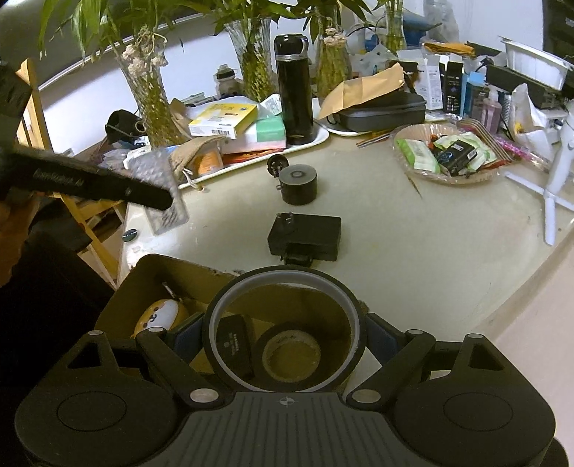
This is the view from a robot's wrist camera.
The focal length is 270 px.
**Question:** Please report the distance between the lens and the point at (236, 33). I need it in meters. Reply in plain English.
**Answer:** The estimated depth of the point at (236, 33) from the camera is 0.497 meters.

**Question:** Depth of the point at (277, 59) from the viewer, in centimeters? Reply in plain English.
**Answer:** From the viewpoint of this photo, the point at (277, 59) is 46.2 centimeters away.

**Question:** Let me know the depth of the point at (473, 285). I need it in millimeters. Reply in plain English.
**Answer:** In this image, the depth of the point at (473, 285) is roughly 276 millimeters.

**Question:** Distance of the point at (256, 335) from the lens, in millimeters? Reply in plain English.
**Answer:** Along the camera's viewing axis, the point at (256, 335) is 262 millimeters out.

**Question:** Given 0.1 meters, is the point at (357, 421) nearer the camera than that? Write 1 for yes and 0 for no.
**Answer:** 1

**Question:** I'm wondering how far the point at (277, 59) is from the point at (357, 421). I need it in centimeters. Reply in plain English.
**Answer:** The Euclidean distance from the point at (357, 421) to the point at (277, 59) measures 56.2 centimeters.

